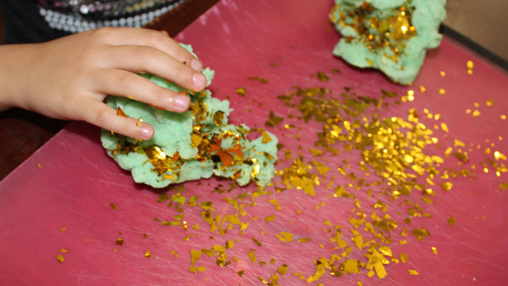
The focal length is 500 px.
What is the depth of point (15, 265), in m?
0.25
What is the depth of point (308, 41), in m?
0.38
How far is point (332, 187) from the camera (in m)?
0.31
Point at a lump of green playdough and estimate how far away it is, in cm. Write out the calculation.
Location: (190, 142)
Endpoints: (102, 131), (276, 154)
Span in the image = √((276 − 102)² + (154 − 131)²) = 176 px
Physical span ≈ 10.0 cm
Depth = focal length × physical span ÷ span in the image = 500 × 10.0 ÷ 176 = 28.4 cm
